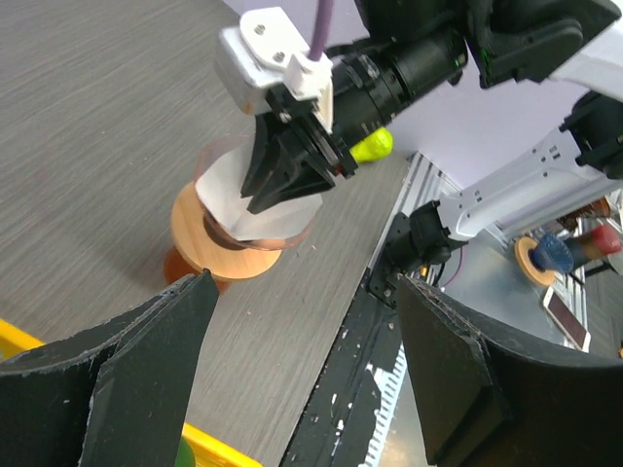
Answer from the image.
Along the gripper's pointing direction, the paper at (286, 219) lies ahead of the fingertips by 14.0 centimeters.
